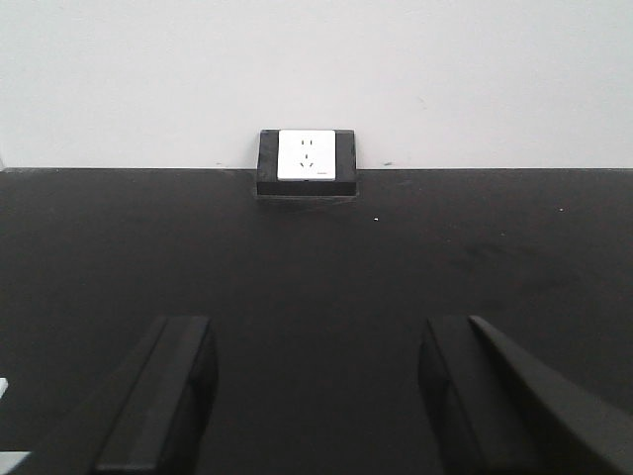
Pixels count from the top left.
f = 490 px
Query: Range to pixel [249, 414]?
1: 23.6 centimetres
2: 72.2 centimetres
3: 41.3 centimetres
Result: 3
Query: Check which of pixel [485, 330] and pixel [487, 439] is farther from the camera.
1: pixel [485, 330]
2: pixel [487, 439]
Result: 1
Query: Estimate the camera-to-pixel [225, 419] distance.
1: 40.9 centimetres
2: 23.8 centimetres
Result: 1
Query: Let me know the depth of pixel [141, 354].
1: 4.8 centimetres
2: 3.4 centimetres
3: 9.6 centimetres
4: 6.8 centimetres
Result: 3
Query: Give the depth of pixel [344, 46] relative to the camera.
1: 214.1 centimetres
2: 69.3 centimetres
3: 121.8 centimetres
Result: 2
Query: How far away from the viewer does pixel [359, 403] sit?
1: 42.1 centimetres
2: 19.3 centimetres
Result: 1
